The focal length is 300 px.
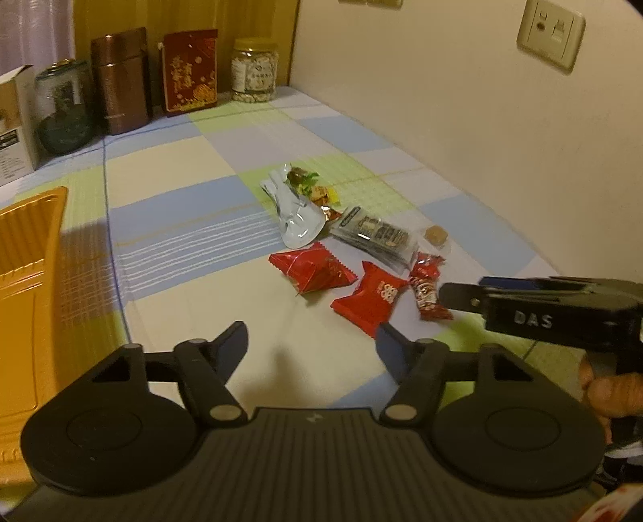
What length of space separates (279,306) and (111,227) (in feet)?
0.69

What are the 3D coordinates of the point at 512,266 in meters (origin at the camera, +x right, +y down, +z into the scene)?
(0.249, 0.015, 0.316)

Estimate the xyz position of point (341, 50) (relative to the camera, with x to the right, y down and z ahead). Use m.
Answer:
(0.059, -0.420, 0.514)

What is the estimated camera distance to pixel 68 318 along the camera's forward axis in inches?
7.79

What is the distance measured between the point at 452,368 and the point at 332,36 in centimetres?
65.7

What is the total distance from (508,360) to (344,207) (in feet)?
0.95

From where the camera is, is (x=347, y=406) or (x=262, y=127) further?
(x=262, y=127)

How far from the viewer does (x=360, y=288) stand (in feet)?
0.80

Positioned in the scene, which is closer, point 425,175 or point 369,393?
point 369,393

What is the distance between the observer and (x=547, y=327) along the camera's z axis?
10.4cm

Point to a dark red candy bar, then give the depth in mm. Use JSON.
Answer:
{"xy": [429, 287], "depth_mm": 254}

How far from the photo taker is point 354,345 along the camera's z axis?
0.740ft

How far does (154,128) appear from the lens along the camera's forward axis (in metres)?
0.46

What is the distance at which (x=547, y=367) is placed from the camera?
216 mm

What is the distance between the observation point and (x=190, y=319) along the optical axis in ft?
0.73

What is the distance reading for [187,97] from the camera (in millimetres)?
485

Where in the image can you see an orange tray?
[28, 248]

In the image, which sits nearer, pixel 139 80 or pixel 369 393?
pixel 369 393

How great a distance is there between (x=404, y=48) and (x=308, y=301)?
1.456ft
